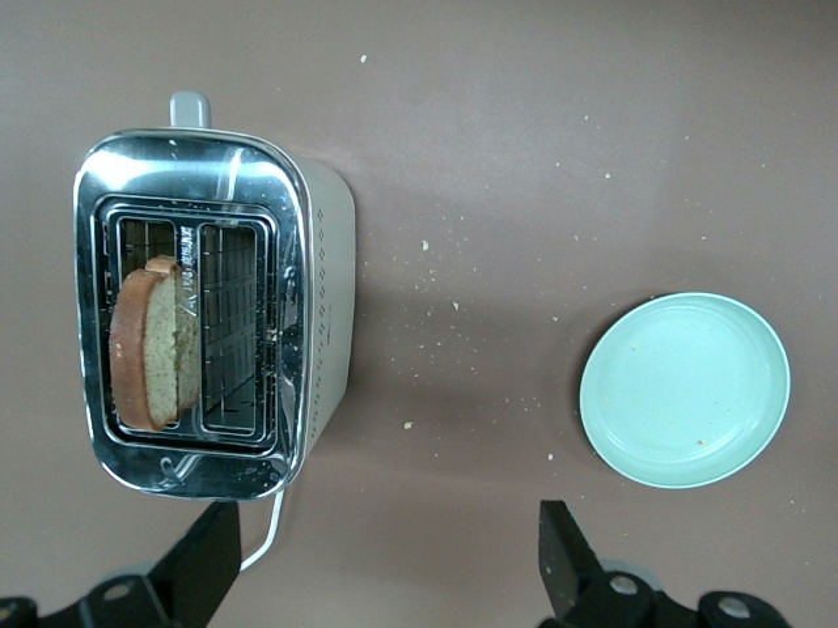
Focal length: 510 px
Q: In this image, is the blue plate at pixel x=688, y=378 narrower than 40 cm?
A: yep
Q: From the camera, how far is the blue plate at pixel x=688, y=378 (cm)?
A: It's about 50.1 cm away.
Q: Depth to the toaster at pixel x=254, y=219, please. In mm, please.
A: I'd say 308 mm.
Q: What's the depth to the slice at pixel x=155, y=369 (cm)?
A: The slice at pixel x=155, y=369 sits about 29.7 cm away.
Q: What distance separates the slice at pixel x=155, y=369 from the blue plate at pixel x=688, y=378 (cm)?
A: Around 46.9 cm.
